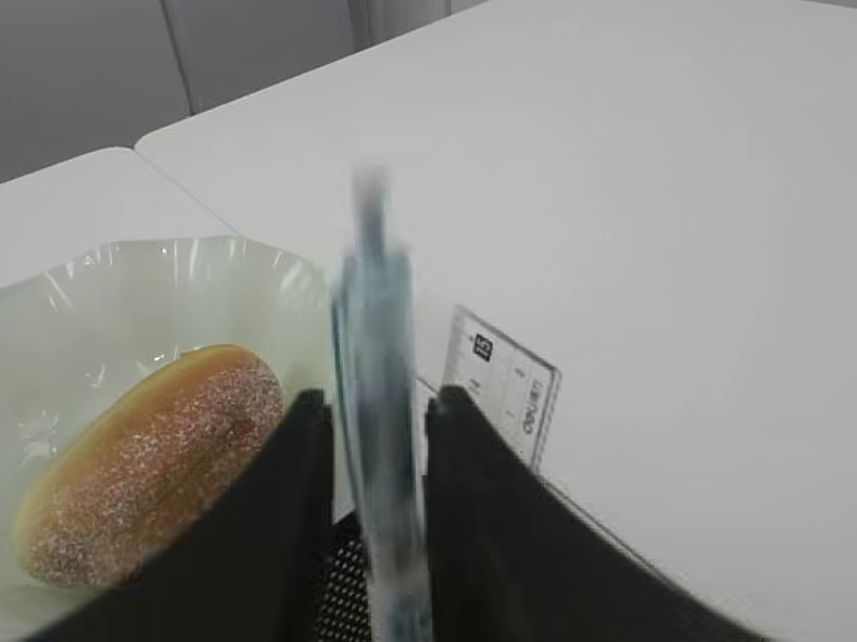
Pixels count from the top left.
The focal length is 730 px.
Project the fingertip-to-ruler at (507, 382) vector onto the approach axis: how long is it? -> 2.9 centimeters
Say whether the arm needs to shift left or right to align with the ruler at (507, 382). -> right
